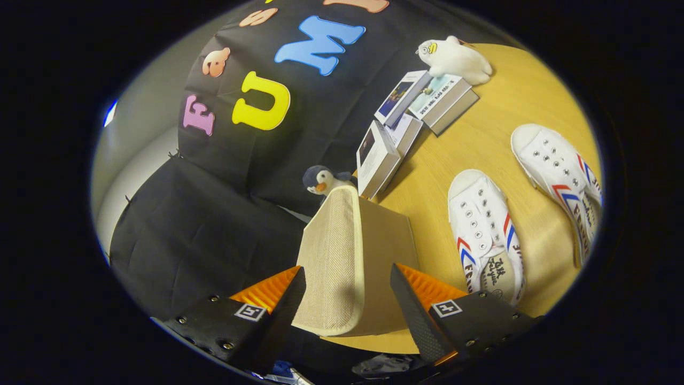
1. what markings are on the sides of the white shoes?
They have red and blue stripes on the sides.
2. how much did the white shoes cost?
Can't tell from a photo.
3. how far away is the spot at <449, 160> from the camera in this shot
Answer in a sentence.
It's 0.303 m away.
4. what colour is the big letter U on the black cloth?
The letter U is yellow.
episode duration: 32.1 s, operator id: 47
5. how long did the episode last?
The episode lasted 32.1 s.
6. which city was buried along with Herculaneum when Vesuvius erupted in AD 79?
Pompeii was buried in that eruption.
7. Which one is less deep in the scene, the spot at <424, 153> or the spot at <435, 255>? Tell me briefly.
The spot at <435, 255>.
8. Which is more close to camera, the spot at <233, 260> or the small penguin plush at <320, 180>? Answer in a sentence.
The closer one is the small penguin plush at <320, 180>.
